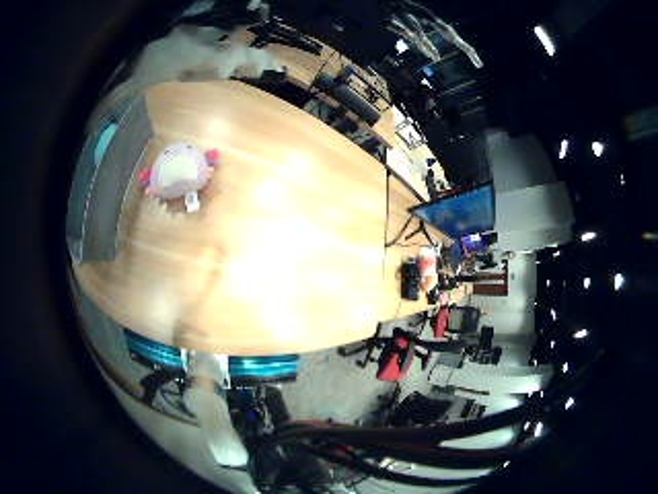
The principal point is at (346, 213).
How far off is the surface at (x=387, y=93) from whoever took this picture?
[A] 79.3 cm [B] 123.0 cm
[A] 79.3 cm

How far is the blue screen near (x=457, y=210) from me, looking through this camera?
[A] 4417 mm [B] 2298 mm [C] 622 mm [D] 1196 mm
[C] 622 mm

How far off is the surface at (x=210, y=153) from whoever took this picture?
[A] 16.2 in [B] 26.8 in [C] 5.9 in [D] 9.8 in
[D] 9.8 in

